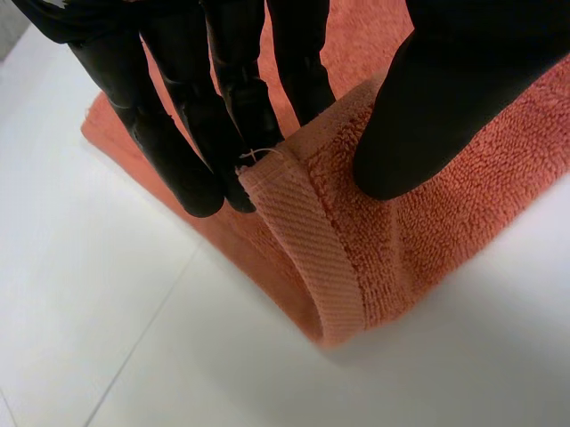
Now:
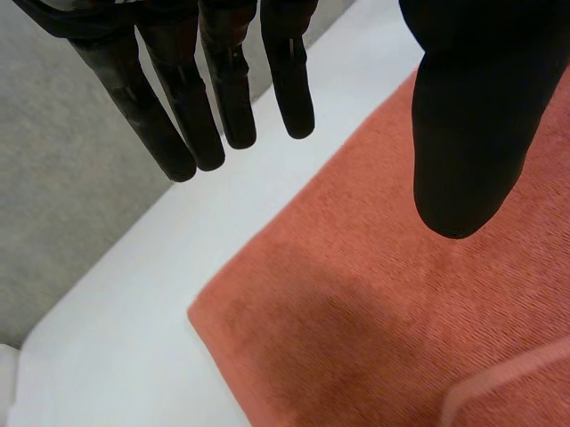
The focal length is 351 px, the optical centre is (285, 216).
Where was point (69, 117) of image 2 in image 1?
out of view
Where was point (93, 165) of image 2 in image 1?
out of view
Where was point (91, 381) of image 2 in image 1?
out of view
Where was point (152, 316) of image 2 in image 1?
[41, 147]
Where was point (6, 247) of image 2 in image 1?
out of view
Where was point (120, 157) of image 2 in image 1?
out of view
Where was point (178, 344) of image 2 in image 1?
[77, 163]
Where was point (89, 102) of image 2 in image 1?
out of view
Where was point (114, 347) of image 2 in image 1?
[3, 189]
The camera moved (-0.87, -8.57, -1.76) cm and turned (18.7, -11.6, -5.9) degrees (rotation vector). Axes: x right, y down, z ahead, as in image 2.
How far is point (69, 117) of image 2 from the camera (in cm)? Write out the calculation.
In image 1: out of view, so can't triangulate
Estimated depth: about 56.0 cm
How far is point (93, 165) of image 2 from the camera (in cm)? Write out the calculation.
In image 1: out of view, so can't triangulate
Estimated depth: about 59.8 cm
